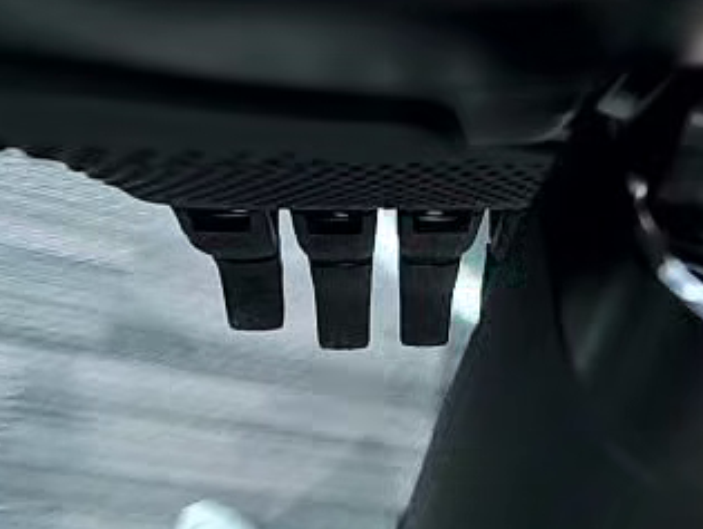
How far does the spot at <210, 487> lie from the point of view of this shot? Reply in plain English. The depth at the spot at <210, 487> is 571 millimetres.
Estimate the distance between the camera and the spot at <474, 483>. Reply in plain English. Seen from the camera, the spot at <474, 483> lies at a depth of 76 millimetres.
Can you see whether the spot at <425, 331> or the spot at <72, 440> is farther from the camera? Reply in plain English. Between the spot at <72, 440> and the spot at <425, 331>, the one that lies farther from the camera is the spot at <72, 440>.
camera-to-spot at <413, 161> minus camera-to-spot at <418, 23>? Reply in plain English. Relative to the camera, the spot at <413, 161> is deeper than the spot at <418, 23> by 21 millimetres.
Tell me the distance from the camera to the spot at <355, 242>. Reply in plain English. The depth at the spot at <355, 242> is 141 millimetres.
